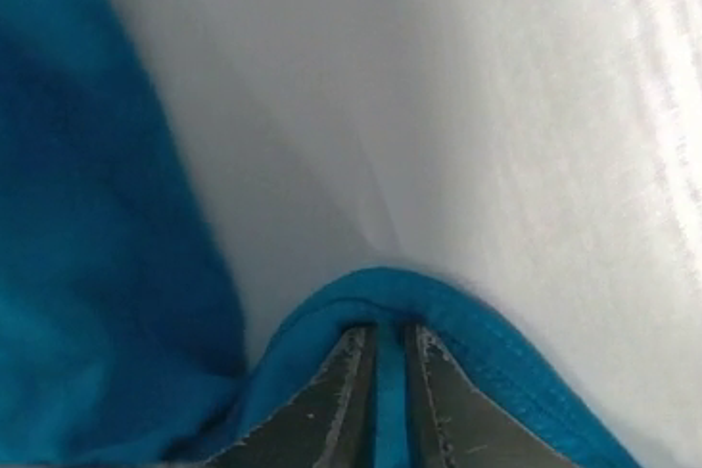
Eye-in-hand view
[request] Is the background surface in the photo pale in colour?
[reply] Yes, it is pale.
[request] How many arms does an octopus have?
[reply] Eight arms
[request] Tell me if the teal hem at pixel x=505, y=350 is further right than the fingers.
[reply] yes
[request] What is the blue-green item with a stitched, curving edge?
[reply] A piece of fabric
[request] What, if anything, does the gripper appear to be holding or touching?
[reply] The gripper's fingers appear to be touching the teal fabric near its edge.
